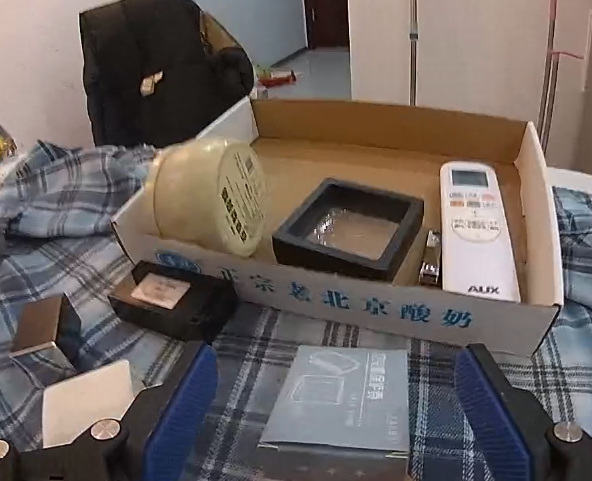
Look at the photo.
How far does pixel column 21, row 175 sit from pixel column 559, row 454, in centimetres? Just the number. -> 47.6
Which is the more faraway one, pixel column 8, row 207 or pixel column 343, row 278? -> pixel column 8, row 207
What is the depth value of pixel column 99, row 395, in centimetres? Just the number. -> 15.4
What depth does the camera see pixel column 218, row 328 at, in centimetres? Just the number. -> 20.4
what is distance of pixel column 21, row 175 to the camera
In centimetres, please. Just the number. -> 36.6
